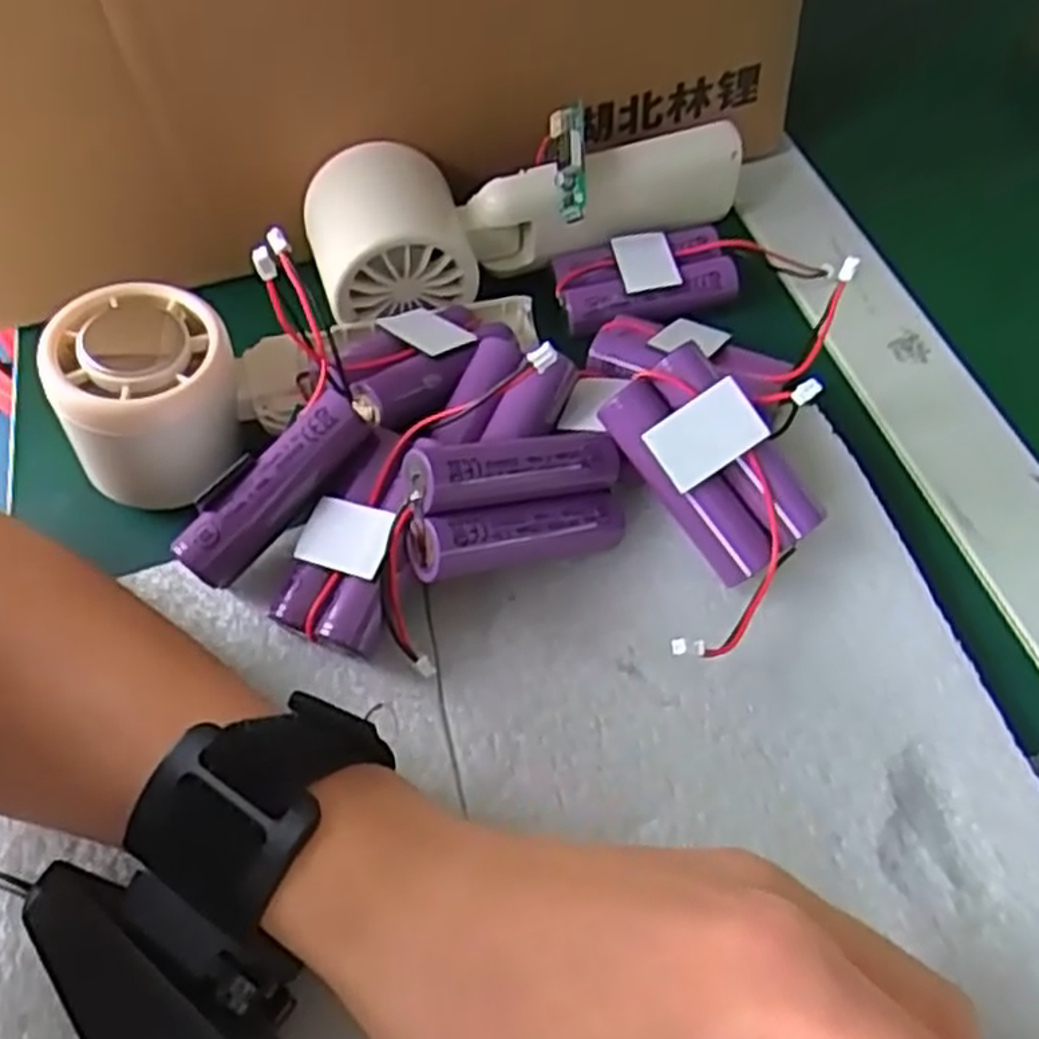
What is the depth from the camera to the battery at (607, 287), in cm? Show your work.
Edge pixels: (557, 298), (734, 262)
True size across the view ≈ 6.9 cm
Size in the image = √((734 - 557)² + (298 - 262)²) = 181 px
Focal length ≈ 930 px
Depth = focal length × true size / size in the image = 930 × 6.9 / 181 = 35.5 cm
